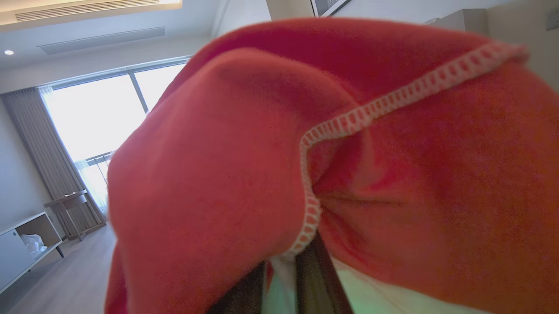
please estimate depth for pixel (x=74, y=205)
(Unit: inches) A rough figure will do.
roughly 93 in

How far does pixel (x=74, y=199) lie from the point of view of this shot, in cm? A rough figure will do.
roughly 237 cm

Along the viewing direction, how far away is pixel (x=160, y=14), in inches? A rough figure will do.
roughly 98 in

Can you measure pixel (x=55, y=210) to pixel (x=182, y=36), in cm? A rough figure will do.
roughly 268 cm

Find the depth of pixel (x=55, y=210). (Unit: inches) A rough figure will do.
roughly 89 in

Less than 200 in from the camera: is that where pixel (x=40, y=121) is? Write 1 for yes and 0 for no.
1

